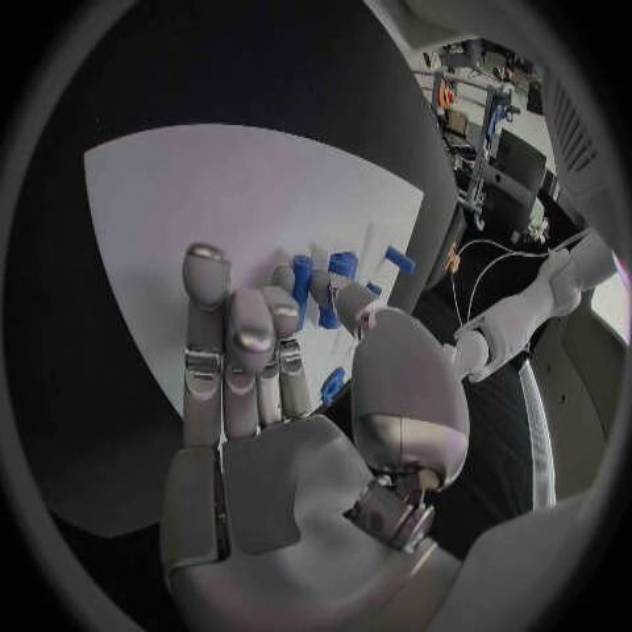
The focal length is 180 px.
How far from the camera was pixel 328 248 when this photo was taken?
163 millimetres

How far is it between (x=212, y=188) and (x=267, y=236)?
0.153ft

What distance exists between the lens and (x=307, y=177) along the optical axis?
115 millimetres

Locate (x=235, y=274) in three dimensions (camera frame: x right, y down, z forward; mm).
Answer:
(-52, -23, 115)

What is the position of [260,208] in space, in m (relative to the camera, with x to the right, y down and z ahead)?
(-0.033, -0.056, 0.105)

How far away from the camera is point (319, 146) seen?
0.108m

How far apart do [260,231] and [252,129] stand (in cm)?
5.3

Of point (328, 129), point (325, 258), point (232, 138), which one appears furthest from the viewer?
point (325, 258)

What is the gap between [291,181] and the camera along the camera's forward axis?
0.358 feet

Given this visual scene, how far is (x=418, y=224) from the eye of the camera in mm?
296

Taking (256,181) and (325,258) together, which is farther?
(325,258)

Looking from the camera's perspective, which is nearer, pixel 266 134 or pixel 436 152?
pixel 266 134

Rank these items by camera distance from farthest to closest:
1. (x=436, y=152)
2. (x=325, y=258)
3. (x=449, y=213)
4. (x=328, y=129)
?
1. (x=449, y=213)
2. (x=436, y=152)
3. (x=325, y=258)
4. (x=328, y=129)

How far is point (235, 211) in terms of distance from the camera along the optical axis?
9.6cm

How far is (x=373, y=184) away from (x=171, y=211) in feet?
0.585

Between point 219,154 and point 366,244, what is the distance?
0.171 metres

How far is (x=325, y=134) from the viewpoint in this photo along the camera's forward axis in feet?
0.351

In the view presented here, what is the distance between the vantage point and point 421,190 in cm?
24.7

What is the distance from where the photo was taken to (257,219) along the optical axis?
0.108 meters

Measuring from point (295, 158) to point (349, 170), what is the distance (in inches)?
2.25

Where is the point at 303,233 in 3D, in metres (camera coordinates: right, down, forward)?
(-0.006, -0.053, 0.137)

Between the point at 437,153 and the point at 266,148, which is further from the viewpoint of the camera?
the point at 437,153

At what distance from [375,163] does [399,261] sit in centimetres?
10.9
